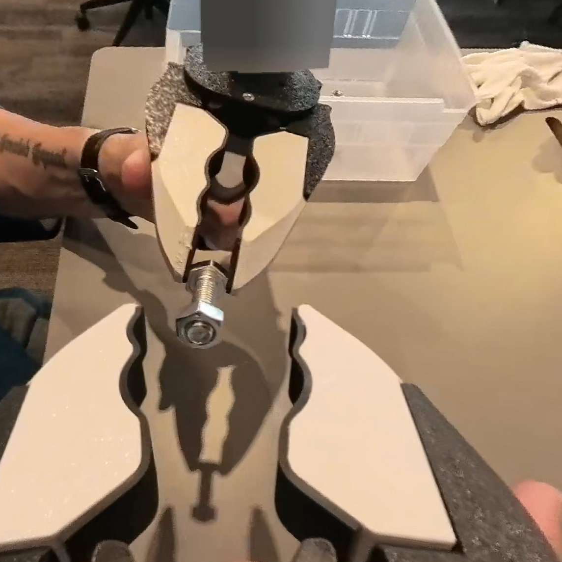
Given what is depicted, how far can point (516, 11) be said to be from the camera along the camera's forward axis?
267.0 centimetres

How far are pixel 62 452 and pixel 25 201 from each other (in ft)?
1.214

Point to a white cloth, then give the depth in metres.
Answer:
[518, 76], 0.580 metres

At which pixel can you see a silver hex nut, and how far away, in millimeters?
[198, 327], 136 millimeters

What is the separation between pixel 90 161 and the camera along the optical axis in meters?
0.282

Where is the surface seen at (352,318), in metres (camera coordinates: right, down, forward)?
(0.062, 0.039, 0.375)

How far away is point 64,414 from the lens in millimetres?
75

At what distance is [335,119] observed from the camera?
1.307 feet

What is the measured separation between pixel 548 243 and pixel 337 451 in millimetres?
477

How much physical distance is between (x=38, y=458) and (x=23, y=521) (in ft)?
0.042

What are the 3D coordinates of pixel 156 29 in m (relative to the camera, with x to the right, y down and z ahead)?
(-0.655, -1.249, 2.123)

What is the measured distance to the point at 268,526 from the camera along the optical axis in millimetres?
262

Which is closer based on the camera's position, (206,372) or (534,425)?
(206,372)

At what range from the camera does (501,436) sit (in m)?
0.334

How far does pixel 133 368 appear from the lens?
9.1cm

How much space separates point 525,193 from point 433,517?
20.51 inches

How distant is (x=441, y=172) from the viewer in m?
0.509

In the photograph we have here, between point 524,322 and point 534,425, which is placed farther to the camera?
point 524,322

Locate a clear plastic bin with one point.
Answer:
(416, 107)
